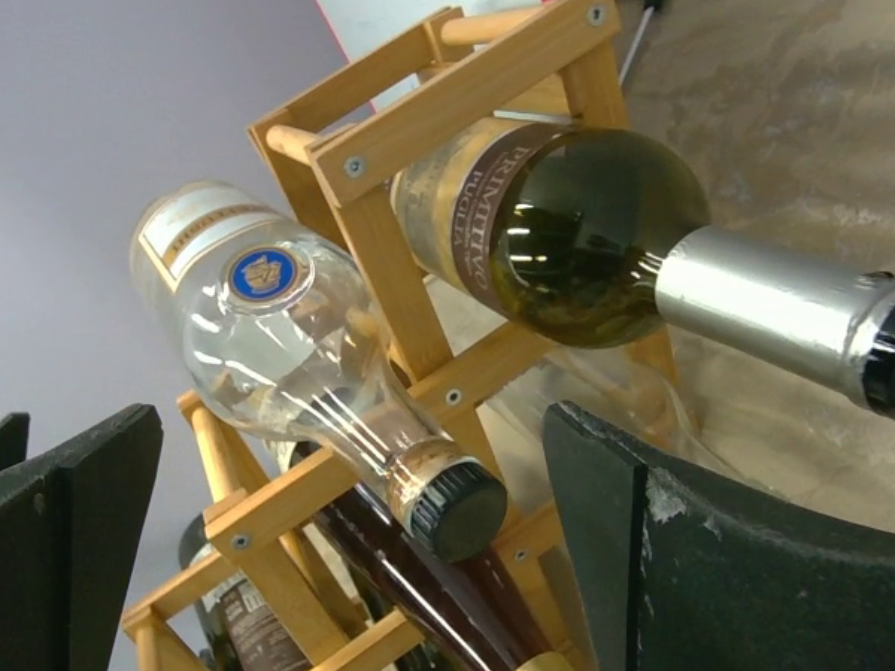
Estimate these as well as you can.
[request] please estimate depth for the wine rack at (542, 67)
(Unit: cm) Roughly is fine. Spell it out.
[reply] Twenty-three centimetres.
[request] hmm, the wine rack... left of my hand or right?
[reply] Right.
